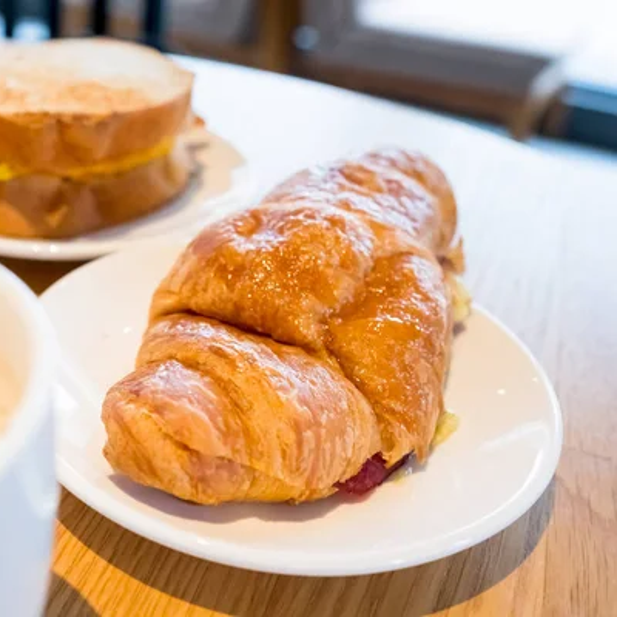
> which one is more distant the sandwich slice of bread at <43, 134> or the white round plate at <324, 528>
the sandwich slice of bread
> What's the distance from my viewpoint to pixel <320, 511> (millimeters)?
372 mm
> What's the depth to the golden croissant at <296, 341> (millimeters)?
397 mm
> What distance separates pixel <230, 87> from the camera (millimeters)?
706 mm
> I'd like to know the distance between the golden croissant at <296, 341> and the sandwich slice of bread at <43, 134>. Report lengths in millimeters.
168 mm
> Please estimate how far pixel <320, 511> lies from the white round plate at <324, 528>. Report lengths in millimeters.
9 mm
